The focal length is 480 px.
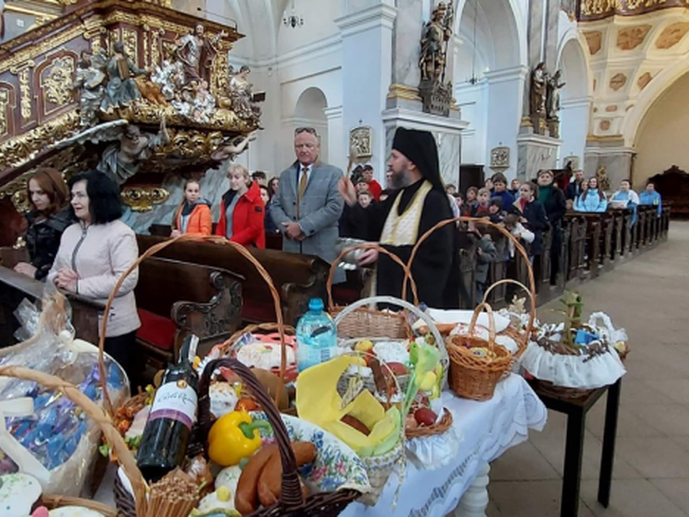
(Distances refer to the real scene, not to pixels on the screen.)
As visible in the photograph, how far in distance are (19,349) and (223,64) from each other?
18.0ft

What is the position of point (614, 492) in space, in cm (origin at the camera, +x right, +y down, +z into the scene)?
(131, 115, 251)

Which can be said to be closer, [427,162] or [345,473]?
[345,473]

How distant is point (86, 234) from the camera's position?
2.23m

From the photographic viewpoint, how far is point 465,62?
16.1 m

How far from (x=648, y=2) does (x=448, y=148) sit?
13066 mm

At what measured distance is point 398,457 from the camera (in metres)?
1.10

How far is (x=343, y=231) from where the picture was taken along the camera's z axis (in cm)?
381

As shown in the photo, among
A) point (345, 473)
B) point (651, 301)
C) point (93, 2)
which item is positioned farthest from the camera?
point (651, 301)

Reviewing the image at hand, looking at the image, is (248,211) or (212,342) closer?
(212,342)

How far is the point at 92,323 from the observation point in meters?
2.19

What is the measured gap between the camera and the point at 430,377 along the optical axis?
1.40 metres

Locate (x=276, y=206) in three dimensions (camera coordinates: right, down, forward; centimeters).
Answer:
(-60, -44, 407)

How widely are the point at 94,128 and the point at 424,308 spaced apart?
4.18 m

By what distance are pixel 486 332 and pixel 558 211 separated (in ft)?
17.8

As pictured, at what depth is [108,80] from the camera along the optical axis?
4.79m

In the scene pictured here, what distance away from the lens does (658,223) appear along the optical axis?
12616 millimetres

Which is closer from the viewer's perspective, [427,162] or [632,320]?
[427,162]

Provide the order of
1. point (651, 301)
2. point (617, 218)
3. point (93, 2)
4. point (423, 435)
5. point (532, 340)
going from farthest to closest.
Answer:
1. point (617, 218)
2. point (651, 301)
3. point (93, 2)
4. point (532, 340)
5. point (423, 435)

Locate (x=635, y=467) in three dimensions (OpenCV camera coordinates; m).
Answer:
(1.52, 1.10, 2.71)

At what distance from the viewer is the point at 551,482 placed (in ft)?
8.37

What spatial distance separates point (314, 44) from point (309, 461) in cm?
1427

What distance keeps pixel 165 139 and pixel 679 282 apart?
7584 mm
